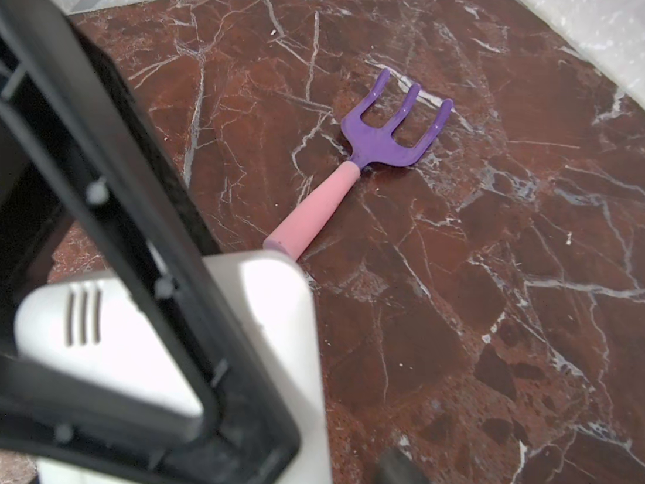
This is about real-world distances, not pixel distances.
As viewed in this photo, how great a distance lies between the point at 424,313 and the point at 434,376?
4.0 centimetres

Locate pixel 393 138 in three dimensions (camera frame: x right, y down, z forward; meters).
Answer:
(0.057, -0.086, 0.378)

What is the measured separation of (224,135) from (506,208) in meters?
0.237

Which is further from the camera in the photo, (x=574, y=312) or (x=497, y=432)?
(x=574, y=312)

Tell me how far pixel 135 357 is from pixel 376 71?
412 millimetres

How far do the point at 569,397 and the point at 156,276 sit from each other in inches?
11.94

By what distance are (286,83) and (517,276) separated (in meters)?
0.250

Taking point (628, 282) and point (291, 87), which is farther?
point (291, 87)

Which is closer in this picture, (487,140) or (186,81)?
(186,81)

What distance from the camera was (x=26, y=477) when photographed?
19.3 centimetres

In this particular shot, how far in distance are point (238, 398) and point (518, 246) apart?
32.4 cm

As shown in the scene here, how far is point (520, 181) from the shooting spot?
0.377 m

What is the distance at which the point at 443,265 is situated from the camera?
0.321 m

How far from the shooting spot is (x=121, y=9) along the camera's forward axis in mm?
413

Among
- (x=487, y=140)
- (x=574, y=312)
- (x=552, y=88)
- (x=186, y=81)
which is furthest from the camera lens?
(x=552, y=88)

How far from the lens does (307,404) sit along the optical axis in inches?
2.62

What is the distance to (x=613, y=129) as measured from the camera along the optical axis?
429 mm

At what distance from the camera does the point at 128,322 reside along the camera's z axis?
0.196ft

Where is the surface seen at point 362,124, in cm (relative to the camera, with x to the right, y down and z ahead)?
(3.1, -9.7, 36.9)

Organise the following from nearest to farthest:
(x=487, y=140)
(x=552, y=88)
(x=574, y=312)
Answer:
1. (x=574, y=312)
2. (x=487, y=140)
3. (x=552, y=88)

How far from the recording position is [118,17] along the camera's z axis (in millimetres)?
406

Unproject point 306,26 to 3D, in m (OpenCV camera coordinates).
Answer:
(-0.022, -0.222, 0.445)

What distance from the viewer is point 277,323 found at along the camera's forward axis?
65mm
